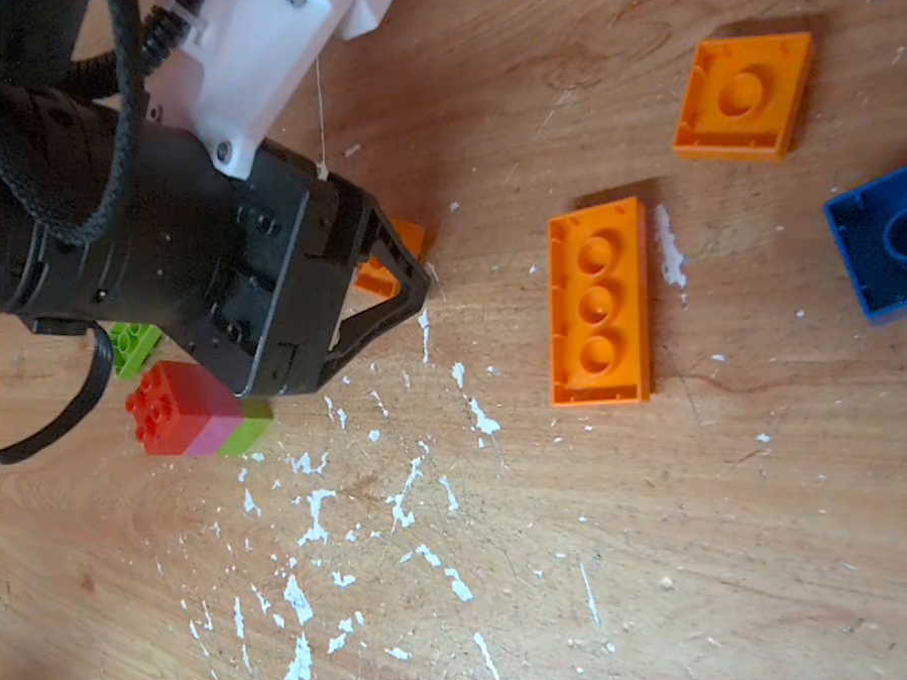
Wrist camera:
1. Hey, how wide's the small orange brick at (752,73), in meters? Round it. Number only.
0.03
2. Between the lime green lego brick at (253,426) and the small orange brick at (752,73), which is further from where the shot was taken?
lime green lego brick
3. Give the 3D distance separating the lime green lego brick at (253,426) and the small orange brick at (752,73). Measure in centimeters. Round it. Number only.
25
